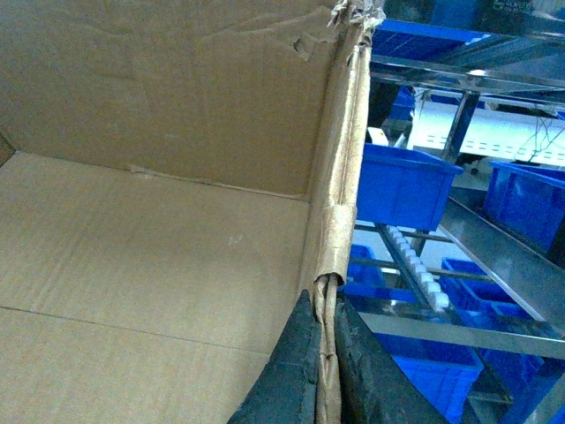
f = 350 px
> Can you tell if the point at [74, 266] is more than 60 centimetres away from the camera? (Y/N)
N
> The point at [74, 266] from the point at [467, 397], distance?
About 91.7 centimetres apart.
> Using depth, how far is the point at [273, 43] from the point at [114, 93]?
My estimate is 13.1 centimetres.
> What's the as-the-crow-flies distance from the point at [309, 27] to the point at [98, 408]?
26.8 centimetres or so.
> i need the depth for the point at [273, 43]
The depth is 21.5 centimetres.
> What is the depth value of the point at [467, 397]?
The depth is 85.0 centimetres.
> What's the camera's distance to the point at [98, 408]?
It's about 22.5 centimetres away.
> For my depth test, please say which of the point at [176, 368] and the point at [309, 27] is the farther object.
The point at [176, 368], it's more distant.
